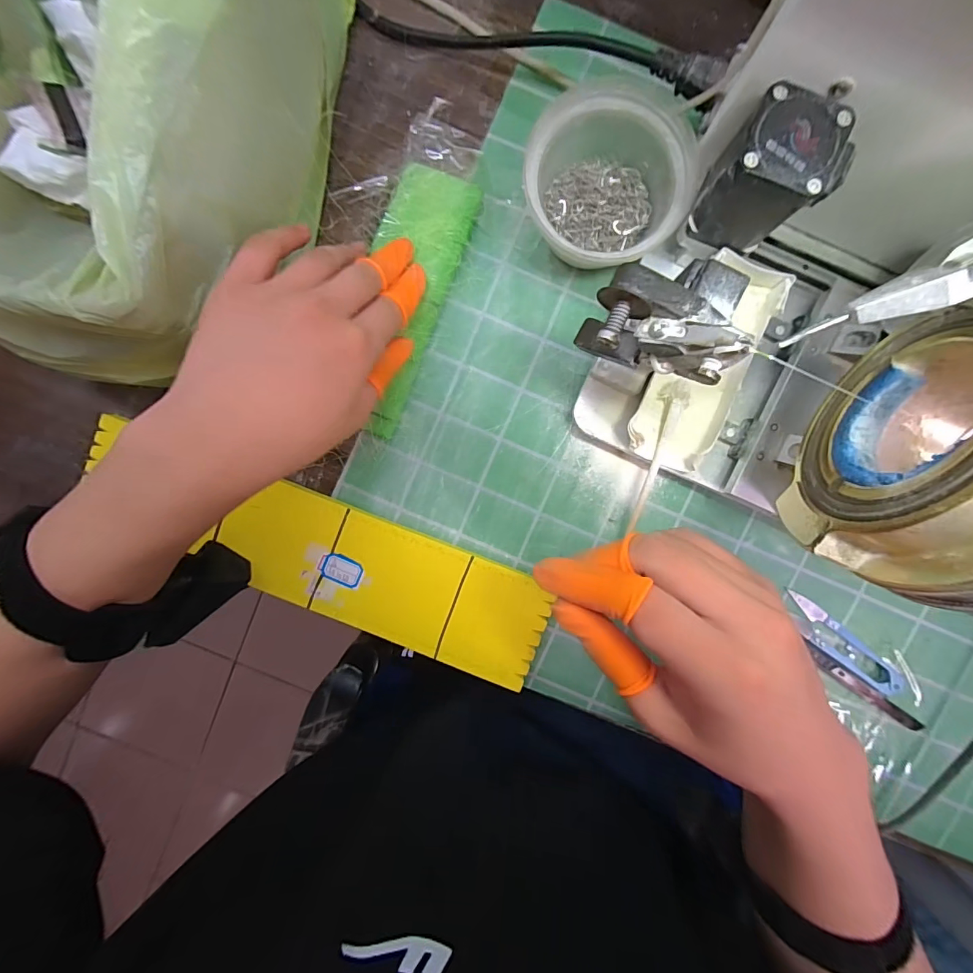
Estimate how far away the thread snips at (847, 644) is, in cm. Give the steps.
Opposite edges: (786, 594), (905, 686)
True size ≈ 10.9 cm
Size in the image = √((905 - 786)² + (686 - 594)²) = 150 px
Focal length ≈ 430 px
Distance from the camera = focal length · true size / size in the image = 430 · 10.9 / 150 = 31.2 cm
